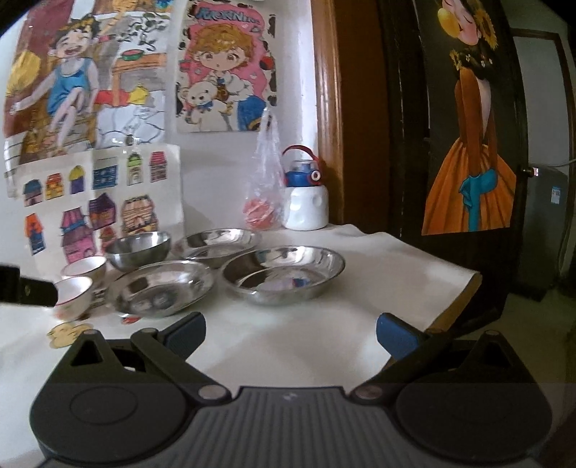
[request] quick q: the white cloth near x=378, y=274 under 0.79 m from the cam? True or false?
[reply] true
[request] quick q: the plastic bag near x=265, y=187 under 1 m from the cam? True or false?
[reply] true
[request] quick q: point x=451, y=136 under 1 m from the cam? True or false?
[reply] true
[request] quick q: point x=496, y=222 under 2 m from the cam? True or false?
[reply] true
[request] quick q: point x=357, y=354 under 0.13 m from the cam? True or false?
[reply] false
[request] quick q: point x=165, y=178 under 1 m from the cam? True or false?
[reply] true
